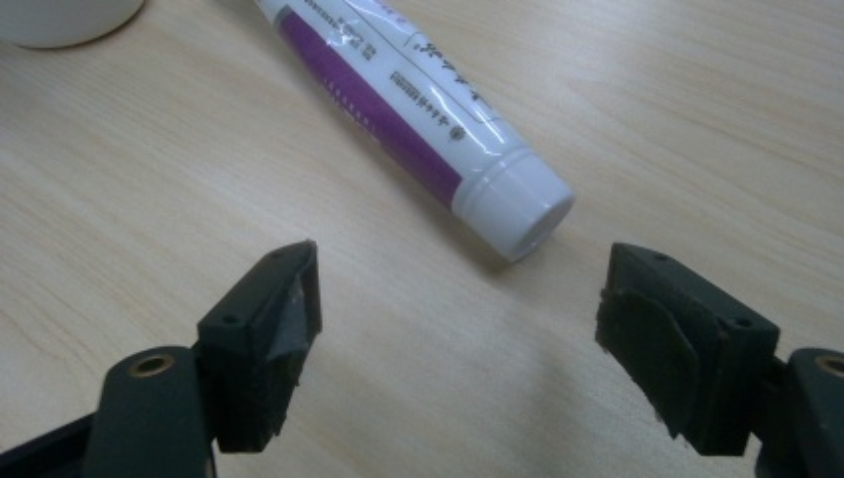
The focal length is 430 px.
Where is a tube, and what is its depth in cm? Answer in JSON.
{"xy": [391, 80], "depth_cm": 13.9}
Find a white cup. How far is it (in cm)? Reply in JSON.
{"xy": [42, 24], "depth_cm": 17.0}
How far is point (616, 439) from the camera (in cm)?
11.3
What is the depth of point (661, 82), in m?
0.174
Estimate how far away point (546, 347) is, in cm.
12.5
